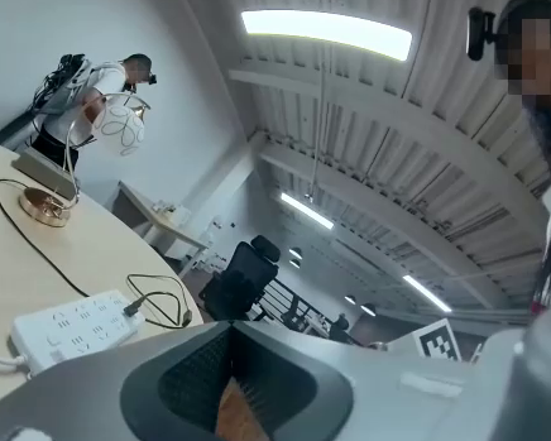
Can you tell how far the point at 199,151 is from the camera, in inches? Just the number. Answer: 95.7
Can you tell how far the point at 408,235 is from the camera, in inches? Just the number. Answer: 102.8
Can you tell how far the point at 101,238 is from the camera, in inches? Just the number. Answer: 17.0
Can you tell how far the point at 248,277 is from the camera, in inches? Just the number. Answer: 66.2
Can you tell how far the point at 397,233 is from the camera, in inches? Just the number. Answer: 106.9
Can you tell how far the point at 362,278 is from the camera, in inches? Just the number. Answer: 186.1
